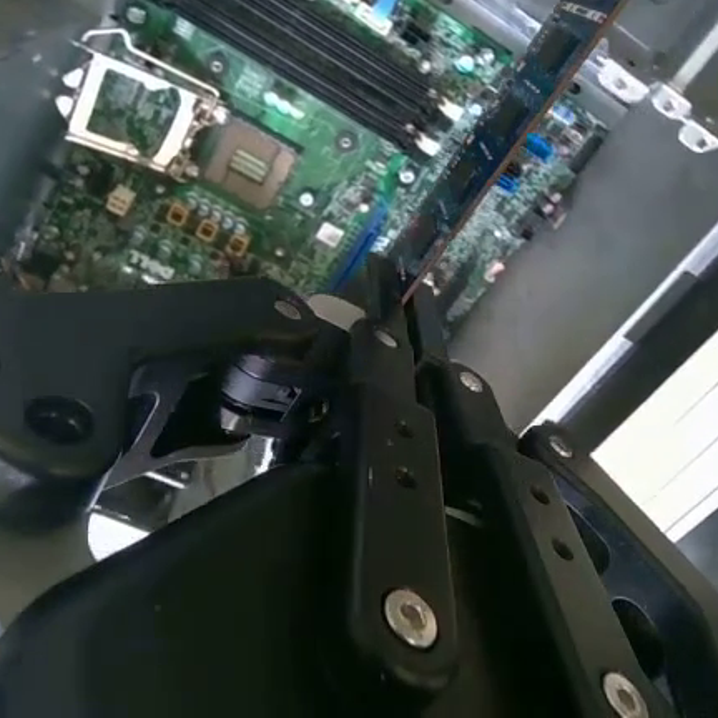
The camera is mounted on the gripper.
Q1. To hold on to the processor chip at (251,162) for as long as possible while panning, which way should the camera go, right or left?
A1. left

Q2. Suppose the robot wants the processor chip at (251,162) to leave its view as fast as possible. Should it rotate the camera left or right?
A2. right

